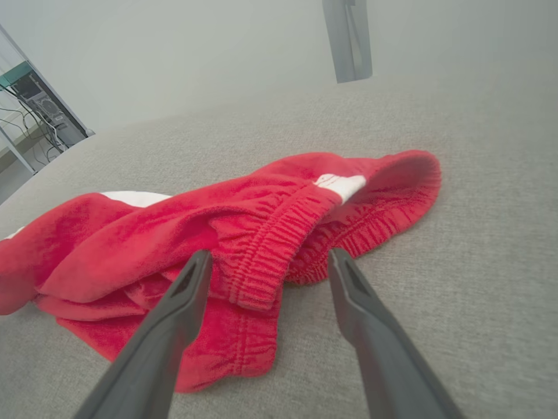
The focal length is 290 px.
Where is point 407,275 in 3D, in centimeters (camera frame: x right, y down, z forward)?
(6.2, 3.2, 13.8)

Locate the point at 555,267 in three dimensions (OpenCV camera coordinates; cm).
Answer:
(11.3, 2.4, 11.6)

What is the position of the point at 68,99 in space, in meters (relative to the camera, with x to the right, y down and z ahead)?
(-0.741, -0.390, 0.996)

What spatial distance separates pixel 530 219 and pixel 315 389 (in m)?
0.125

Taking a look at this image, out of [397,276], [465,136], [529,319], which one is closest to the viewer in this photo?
[529,319]

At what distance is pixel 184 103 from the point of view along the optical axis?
822 millimetres

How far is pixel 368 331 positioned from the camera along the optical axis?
7.2 cm

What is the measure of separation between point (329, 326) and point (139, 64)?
898 mm

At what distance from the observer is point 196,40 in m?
0.692

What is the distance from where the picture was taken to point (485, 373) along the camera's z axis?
10.2 centimetres

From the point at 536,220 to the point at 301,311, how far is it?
0.385 feet

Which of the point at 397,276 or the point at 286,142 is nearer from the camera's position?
the point at 397,276

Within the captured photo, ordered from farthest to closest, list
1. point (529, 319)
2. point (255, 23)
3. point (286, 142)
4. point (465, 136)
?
point (255, 23) > point (286, 142) > point (465, 136) > point (529, 319)

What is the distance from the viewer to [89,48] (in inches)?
32.25

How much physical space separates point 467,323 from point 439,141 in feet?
0.417

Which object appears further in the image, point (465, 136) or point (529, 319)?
point (465, 136)

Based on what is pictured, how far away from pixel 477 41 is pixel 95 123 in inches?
44.67

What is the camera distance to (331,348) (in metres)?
0.130

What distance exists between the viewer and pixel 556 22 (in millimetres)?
449

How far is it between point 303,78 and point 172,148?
16.47 inches

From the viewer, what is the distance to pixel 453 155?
184 millimetres

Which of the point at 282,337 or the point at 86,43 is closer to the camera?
the point at 282,337

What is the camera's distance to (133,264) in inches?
5.18
